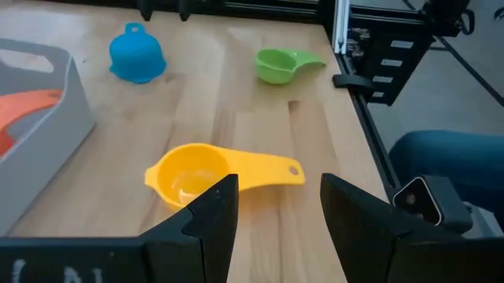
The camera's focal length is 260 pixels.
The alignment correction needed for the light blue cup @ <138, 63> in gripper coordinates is 16 centimeters to the left and 4 centimeters up.
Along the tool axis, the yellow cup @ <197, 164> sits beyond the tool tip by 12 centimeters.
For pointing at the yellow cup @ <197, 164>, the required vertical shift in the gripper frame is down.
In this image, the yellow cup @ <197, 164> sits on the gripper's left.
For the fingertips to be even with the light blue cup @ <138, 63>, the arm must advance 25 centimeters.
